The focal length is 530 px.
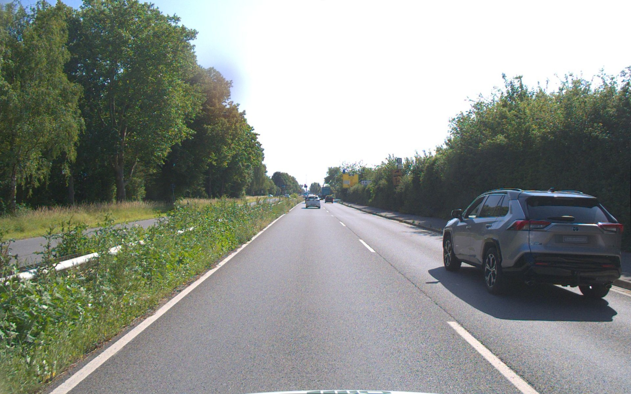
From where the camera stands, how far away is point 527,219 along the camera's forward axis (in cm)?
758

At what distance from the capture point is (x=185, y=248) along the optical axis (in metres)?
9.66

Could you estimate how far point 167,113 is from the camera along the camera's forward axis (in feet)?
137

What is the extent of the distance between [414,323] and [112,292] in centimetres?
363

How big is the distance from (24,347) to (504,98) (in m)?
24.7

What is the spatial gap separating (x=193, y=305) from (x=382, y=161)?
59.0 metres

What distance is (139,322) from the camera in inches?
244

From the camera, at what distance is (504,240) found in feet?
26.8

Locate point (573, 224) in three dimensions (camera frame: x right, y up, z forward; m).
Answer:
(3.32, -0.38, 6.94)

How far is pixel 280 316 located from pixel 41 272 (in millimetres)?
2757

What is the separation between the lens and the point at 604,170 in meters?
15.8

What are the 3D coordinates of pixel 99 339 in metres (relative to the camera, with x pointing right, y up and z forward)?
(-2.17, -1.36, 5.21)

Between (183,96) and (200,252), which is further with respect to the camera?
(183,96)

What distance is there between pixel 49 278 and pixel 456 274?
24.7 feet

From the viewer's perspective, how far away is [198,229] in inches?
504

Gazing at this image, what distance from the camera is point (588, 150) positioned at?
55.5 feet

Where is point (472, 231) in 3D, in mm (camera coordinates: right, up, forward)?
(2815, -667, 9818)

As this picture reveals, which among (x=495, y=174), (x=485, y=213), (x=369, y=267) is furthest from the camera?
(x=495, y=174)

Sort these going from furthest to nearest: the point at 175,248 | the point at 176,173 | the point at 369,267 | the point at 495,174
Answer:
the point at 176,173, the point at 495,174, the point at 369,267, the point at 175,248

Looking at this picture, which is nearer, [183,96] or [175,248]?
[175,248]

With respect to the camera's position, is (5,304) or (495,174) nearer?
(5,304)

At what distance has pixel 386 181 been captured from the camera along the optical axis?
5687cm

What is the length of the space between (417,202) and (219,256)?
1217 inches
